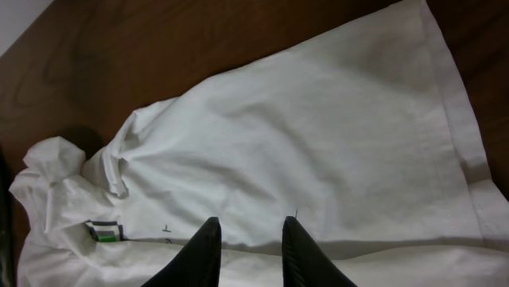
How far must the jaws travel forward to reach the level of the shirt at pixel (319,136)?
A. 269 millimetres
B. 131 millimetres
B.

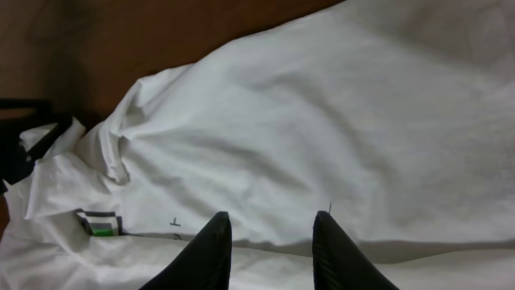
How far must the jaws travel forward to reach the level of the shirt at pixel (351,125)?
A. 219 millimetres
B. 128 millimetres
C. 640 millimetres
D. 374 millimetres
B.

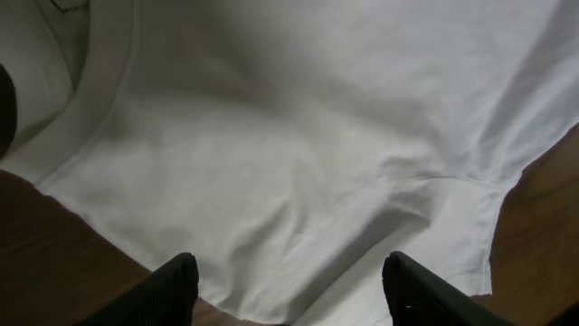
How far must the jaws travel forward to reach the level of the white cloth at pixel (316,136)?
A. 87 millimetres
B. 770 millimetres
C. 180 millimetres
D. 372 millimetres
A.

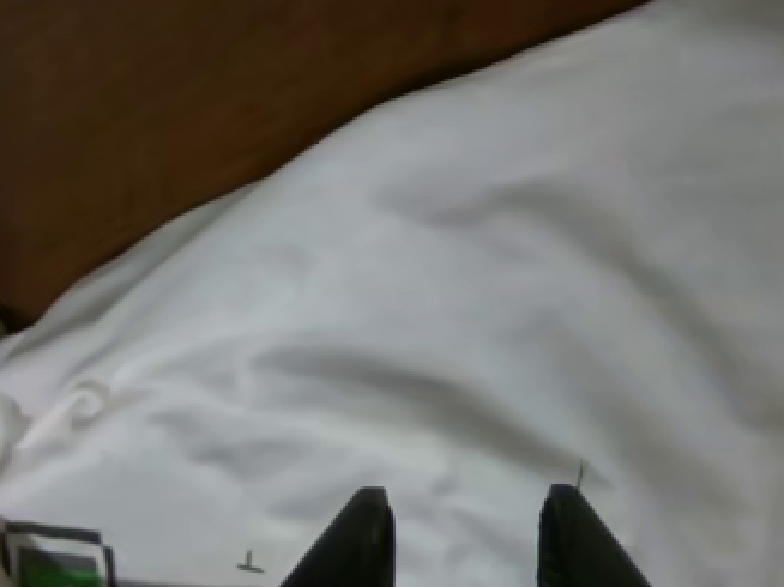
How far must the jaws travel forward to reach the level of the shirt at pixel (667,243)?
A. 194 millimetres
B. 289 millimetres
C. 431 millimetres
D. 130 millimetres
D.

